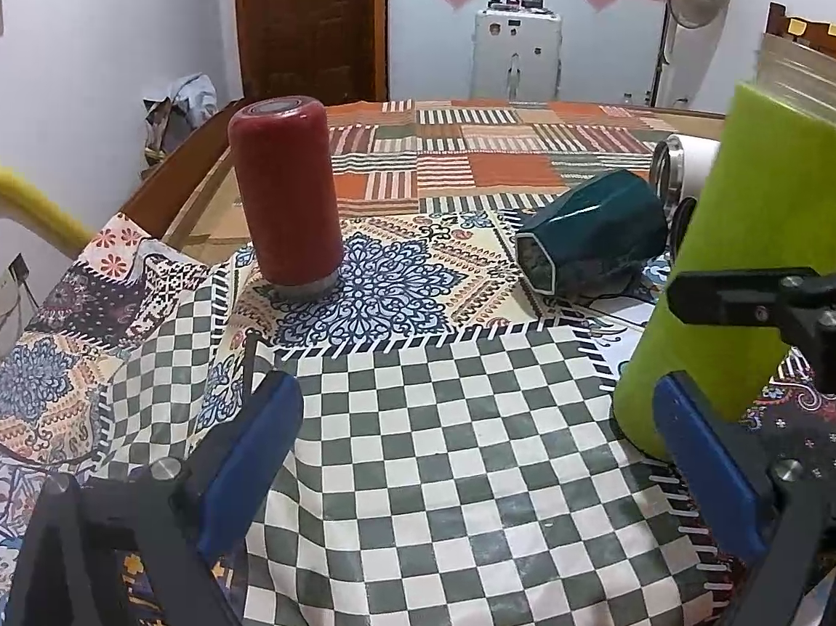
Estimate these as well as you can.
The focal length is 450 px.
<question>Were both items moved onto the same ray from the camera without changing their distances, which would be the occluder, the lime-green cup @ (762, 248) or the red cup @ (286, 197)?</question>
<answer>The lime-green cup</answer>
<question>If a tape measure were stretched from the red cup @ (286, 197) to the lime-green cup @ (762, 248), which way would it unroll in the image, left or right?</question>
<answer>Right</answer>
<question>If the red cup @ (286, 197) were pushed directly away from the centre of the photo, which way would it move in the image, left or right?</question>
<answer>Left</answer>
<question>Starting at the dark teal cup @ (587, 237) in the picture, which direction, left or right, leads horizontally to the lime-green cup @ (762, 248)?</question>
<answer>Right</answer>
